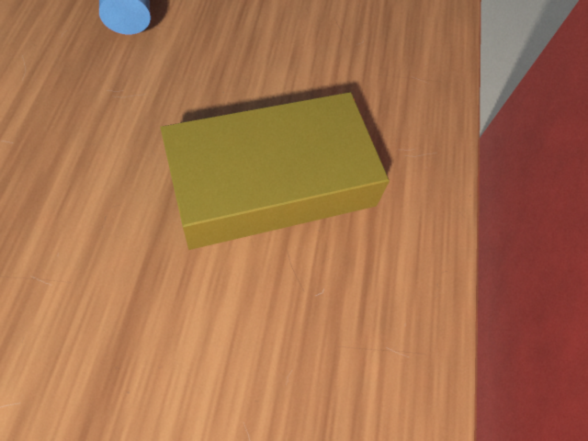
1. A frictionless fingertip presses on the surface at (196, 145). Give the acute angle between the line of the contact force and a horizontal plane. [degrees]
90
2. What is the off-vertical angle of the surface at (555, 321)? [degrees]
0
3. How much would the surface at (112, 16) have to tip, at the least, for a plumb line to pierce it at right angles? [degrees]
90
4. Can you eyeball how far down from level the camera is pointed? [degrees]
63
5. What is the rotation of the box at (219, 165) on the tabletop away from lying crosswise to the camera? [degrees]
17
